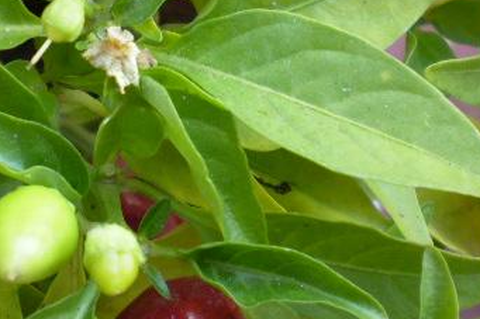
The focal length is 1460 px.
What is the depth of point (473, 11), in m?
0.316
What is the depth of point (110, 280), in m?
0.224
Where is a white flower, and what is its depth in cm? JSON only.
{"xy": [118, 56], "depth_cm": 23.1}
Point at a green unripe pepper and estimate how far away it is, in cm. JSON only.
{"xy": [113, 257], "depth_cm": 22.4}
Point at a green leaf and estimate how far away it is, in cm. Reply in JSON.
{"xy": [339, 103], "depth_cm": 22.3}
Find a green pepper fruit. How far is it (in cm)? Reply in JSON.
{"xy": [30, 233], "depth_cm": 20.7}
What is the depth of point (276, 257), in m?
0.227
